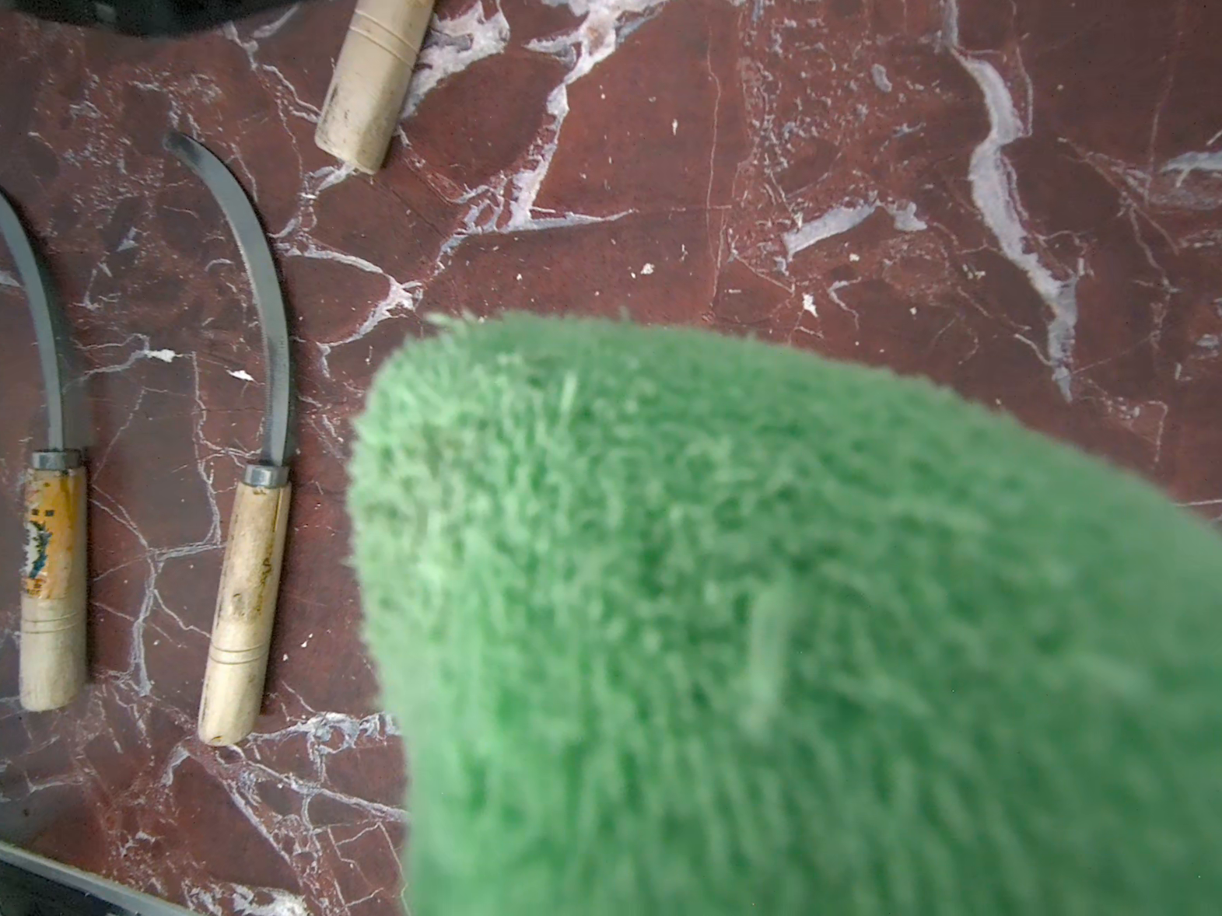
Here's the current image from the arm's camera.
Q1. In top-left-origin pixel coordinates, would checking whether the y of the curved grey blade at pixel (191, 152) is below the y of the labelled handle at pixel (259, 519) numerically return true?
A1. yes

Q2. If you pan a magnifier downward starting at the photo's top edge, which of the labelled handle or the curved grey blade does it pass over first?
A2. the curved grey blade

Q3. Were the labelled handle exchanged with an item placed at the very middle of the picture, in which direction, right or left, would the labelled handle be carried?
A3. right

